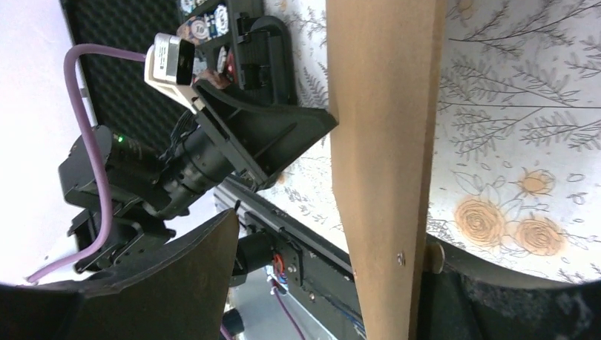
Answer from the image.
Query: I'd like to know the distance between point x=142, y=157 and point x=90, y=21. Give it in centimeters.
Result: They're about 44.6 centimeters apart.
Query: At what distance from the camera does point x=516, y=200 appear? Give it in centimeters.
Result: Its depth is about 22.1 centimeters.
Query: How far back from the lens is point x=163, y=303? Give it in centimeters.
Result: Maybe 7.4 centimeters.
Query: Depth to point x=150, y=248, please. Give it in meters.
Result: I'd say 0.329 meters.
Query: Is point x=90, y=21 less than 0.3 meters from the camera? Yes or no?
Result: no
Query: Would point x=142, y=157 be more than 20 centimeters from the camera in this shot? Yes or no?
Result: yes
